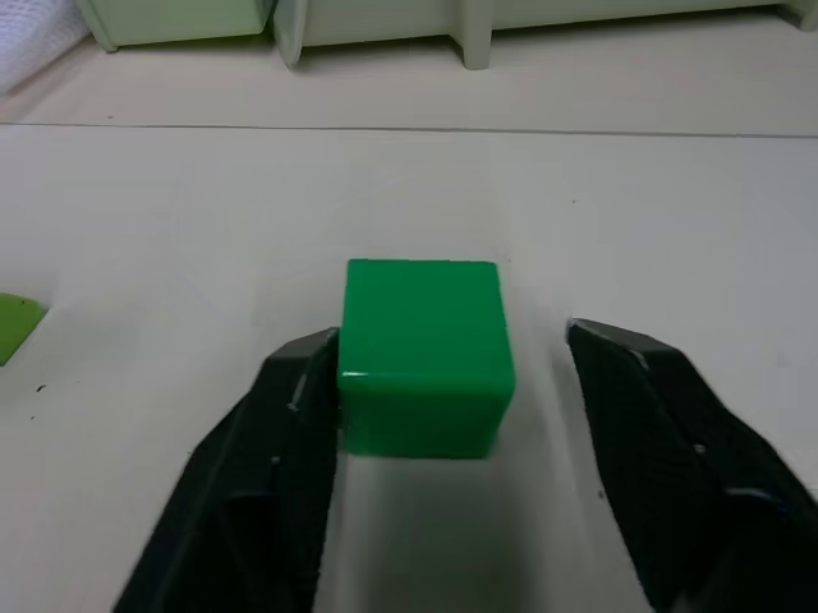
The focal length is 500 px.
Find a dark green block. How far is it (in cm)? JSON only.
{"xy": [422, 353], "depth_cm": 8.4}
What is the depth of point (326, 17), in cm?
20.3
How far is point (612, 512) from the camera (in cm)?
8.6
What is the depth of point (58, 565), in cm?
8.4
